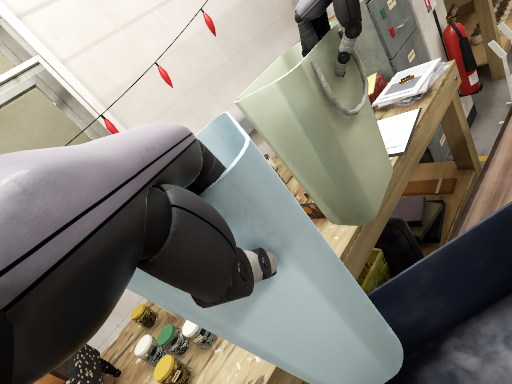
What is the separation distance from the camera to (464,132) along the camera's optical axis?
1.385m

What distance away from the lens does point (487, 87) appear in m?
2.331

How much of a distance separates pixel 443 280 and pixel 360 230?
43.6 centimetres

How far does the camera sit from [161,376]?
743mm

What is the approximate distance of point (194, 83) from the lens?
1557mm

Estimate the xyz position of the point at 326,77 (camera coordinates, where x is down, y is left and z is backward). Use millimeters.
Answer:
(-158, -97, -360)

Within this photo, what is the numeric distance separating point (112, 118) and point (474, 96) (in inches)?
115.11

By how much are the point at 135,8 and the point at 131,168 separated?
1.725 meters

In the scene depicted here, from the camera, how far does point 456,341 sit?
0.459 meters

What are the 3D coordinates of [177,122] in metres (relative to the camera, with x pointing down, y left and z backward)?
(-0.401, 0.453, -1.504)

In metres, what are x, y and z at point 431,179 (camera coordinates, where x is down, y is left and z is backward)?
(-0.078, -1.090, -1.620)

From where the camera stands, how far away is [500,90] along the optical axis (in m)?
2.202

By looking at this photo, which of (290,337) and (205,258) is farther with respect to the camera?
(290,337)

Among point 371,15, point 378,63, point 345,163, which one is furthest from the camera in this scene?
point 378,63

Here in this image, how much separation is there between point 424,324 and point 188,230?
1.777 feet

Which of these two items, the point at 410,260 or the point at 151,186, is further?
the point at 410,260

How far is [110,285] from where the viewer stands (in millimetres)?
57

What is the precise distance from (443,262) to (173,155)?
46.2cm

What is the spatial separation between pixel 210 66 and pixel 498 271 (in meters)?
1.639

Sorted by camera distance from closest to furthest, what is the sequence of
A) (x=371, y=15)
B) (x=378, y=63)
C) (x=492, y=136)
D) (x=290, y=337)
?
(x=290, y=337)
(x=371, y=15)
(x=378, y=63)
(x=492, y=136)

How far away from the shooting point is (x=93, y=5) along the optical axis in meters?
1.268

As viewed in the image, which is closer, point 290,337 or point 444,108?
point 290,337

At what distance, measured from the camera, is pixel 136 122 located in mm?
1383
